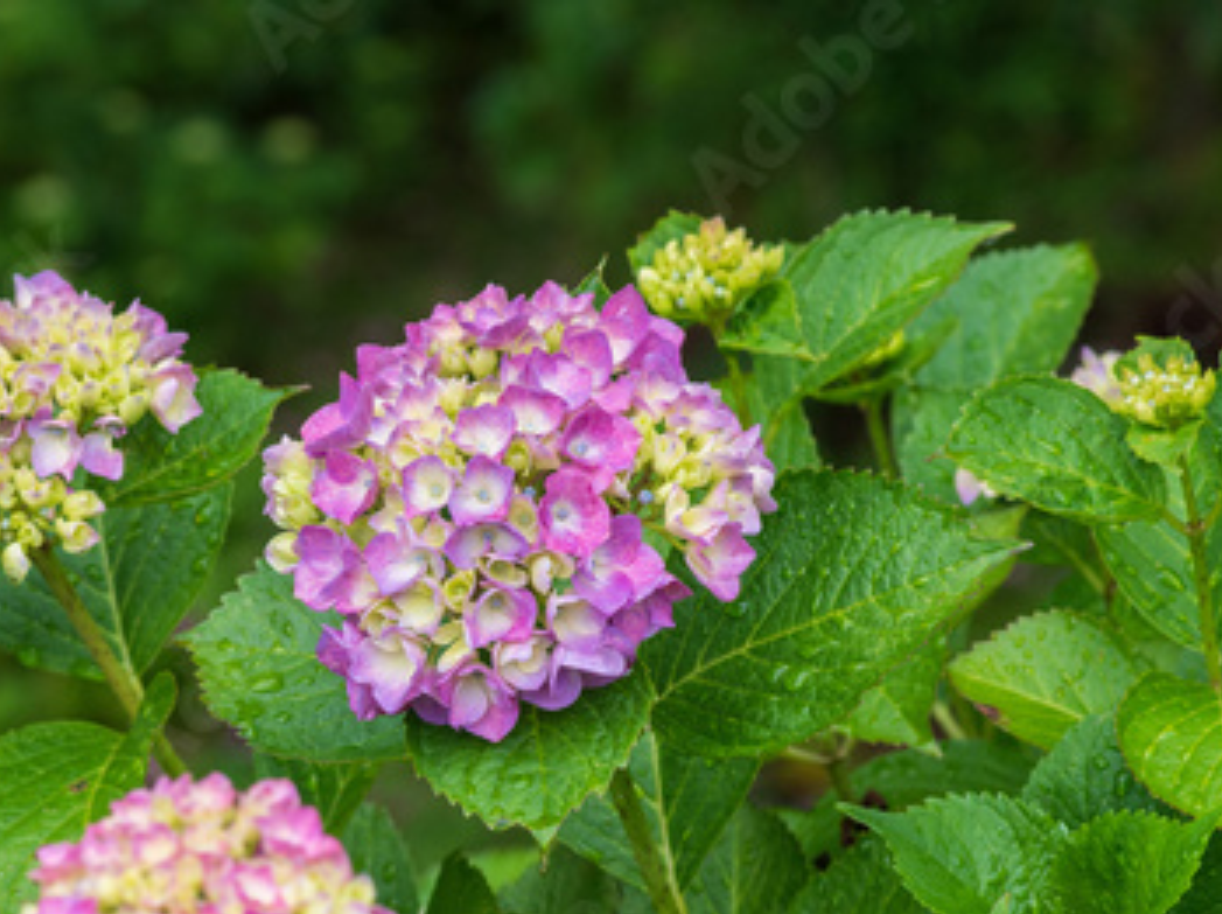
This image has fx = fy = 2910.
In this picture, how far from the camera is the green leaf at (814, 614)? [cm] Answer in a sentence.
The z-distance from the camera to the green leaf at (814, 614) is 76.1cm.
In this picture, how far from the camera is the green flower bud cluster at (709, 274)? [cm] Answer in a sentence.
The z-distance from the camera to the green flower bud cluster at (709, 274) is 87.4cm.
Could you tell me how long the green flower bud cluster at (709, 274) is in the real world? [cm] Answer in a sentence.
The length of the green flower bud cluster at (709, 274) is about 4.4cm.
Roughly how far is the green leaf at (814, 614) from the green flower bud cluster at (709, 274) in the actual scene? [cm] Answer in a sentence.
The straight-line distance between the green leaf at (814, 614) and the green flower bud cluster at (709, 274) is 15.3cm.
